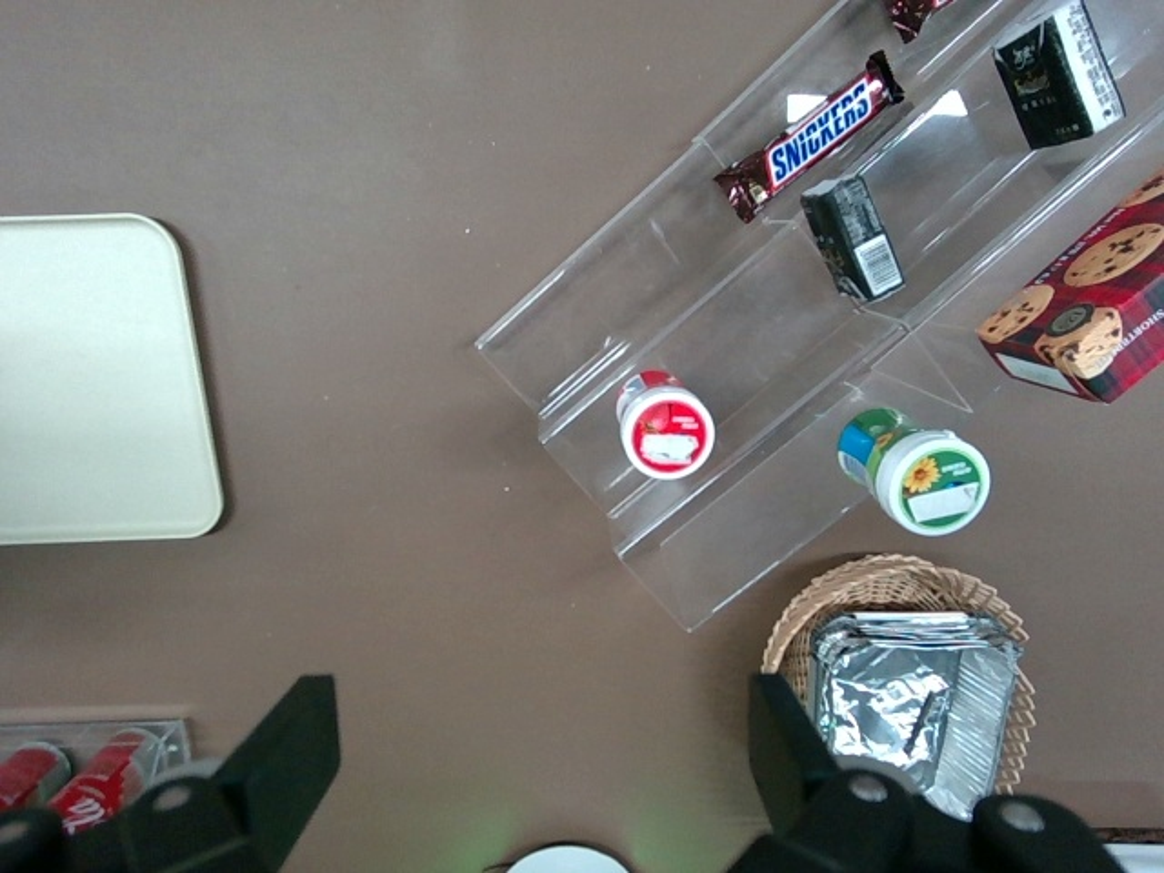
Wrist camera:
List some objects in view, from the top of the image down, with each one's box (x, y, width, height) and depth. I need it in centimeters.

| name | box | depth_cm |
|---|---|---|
| clear acrylic shelf | [477, 0, 687, 629] | 56.8 |
| chocolate bar | [715, 51, 189, 171] | 46.1 |
| chocolate bar | [800, 176, 104, 124] | 41.2 |
| white round lid | [620, 386, 95, 94] | 38.5 |
| white round lid | [875, 431, 116, 106] | 35.7 |
| wicker basket | [762, 555, 273, 238] | 62.2 |
| silver foil package | [809, 613, 213, 207] | 60.1 |

